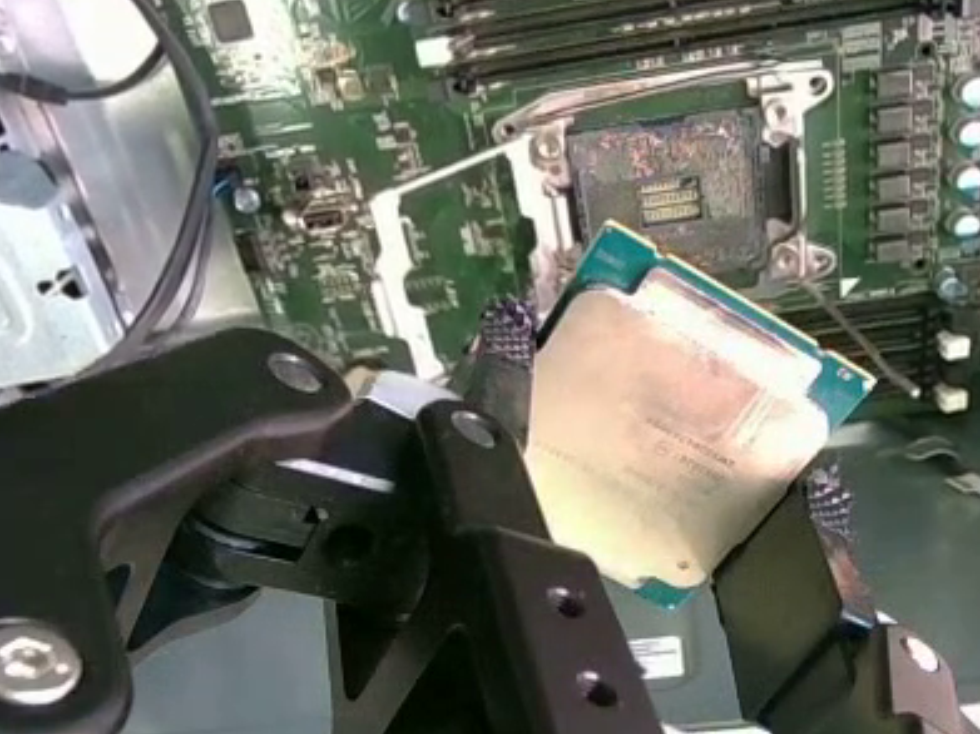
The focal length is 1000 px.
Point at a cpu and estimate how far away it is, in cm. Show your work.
Pixel: (688, 407)
Edges: (536, 352), (777, 497)
Apparent span = √((777 - 536)² + (497 - 352)²) = 281 px
Physical span ≈ 4.2 cm
Distance = focal length · physical span / apparent span = 1000 · 4.2 / 281 = 14.9 cm
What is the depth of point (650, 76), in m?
0.293
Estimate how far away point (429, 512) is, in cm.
10.1
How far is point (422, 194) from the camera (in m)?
0.317
